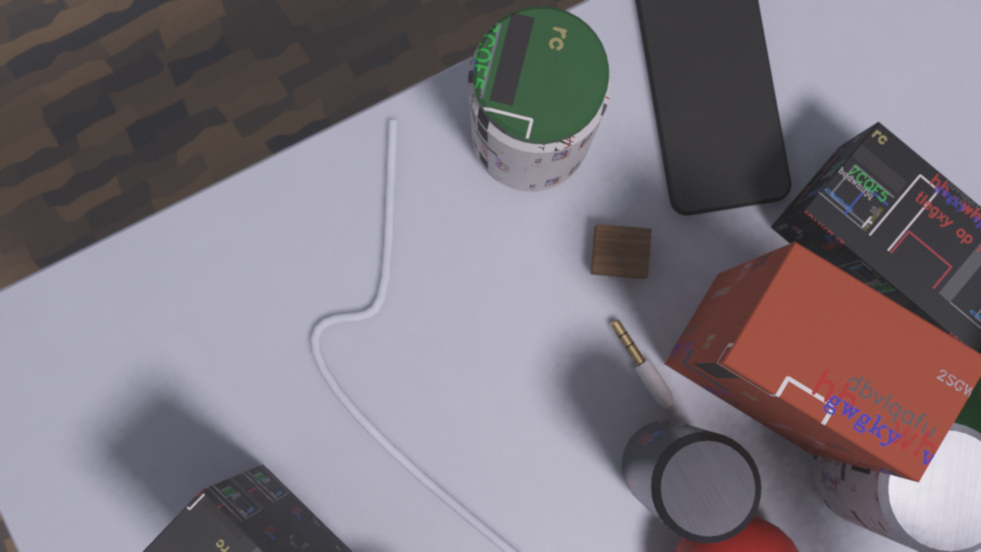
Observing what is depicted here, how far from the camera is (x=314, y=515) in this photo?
0.671m

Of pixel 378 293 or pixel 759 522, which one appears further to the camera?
pixel 378 293

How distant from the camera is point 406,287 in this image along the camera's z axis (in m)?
0.686

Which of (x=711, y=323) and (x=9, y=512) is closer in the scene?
(x=711, y=323)

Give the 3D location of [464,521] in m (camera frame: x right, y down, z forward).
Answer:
(-0.016, 0.145, 0.674)

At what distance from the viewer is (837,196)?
0.616 m

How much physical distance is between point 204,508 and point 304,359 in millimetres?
162

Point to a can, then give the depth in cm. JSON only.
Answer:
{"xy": [692, 480], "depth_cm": 54.4}

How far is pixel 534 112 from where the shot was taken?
54.2 cm

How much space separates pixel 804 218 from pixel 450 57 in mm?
975

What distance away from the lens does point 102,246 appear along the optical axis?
2.257 feet

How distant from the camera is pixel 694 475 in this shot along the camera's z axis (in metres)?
0.544

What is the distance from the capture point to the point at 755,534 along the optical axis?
24.25 inches

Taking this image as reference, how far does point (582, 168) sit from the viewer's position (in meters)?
0.691

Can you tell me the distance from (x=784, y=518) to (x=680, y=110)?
25.0 cm

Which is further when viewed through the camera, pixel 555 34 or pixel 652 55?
pixel 652 55

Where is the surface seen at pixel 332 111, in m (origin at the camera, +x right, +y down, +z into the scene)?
(-0.212, -0.222, 1.531)

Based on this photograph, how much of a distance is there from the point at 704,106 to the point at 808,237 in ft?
0.337
